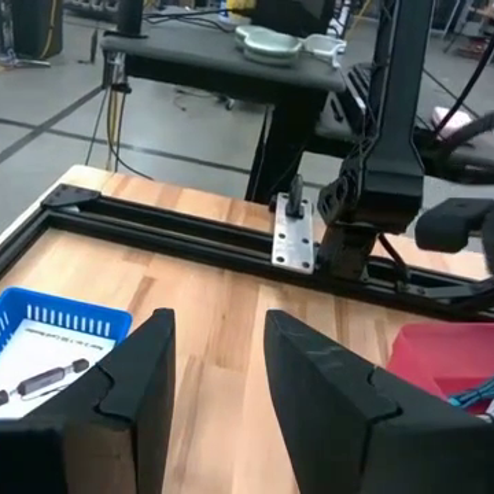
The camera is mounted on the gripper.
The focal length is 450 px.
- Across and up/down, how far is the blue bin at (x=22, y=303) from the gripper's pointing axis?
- Left: 0.152 m and down: 0.124 m.
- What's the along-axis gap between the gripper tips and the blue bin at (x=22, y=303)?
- 0.258 m.
